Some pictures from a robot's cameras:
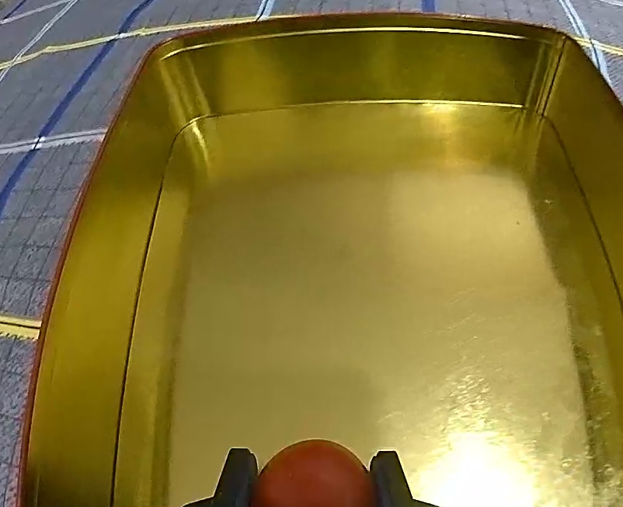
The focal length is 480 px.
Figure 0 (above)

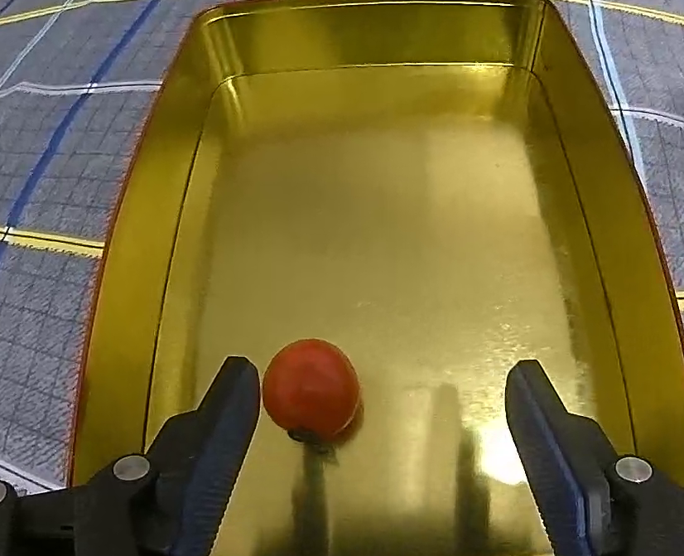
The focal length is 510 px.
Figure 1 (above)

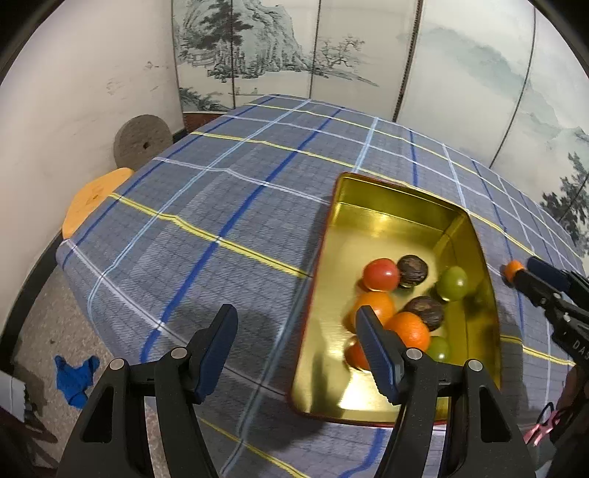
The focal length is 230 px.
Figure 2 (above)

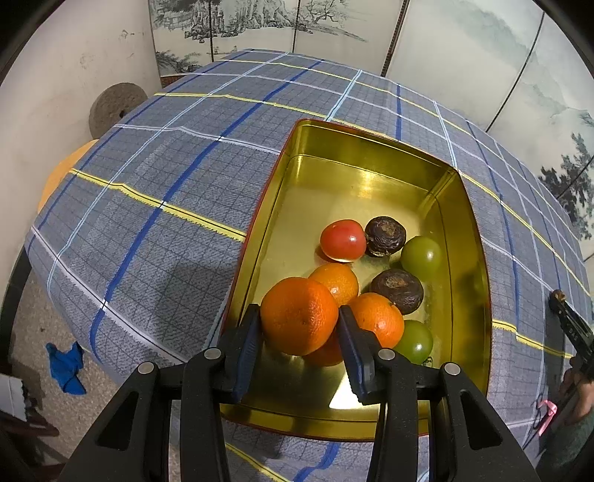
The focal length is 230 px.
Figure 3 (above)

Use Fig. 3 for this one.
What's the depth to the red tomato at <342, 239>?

~15.8 centimetres

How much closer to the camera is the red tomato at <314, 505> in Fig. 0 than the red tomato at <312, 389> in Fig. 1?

5.9 centimetres

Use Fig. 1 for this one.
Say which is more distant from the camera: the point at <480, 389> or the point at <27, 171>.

The point at <27, 171>

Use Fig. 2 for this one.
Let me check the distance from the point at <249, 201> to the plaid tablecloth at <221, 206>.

~3.6 centimetres

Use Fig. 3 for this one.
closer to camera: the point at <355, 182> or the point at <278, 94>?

The point at <355, 182>

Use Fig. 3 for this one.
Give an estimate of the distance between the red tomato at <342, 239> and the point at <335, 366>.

~9.0 centimetres

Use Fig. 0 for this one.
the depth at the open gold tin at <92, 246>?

~13.2 centimetres

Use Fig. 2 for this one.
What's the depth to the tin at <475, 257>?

~19.1 centimetres

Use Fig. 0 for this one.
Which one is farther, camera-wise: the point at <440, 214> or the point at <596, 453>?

The point at <440, 214>

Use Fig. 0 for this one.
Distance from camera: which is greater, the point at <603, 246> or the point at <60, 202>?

The point at <60, 202>

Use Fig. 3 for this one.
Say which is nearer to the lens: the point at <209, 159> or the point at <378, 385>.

The point at <378, 385>

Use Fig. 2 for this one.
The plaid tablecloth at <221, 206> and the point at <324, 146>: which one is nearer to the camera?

The plaid tablecloth at <221, 206>

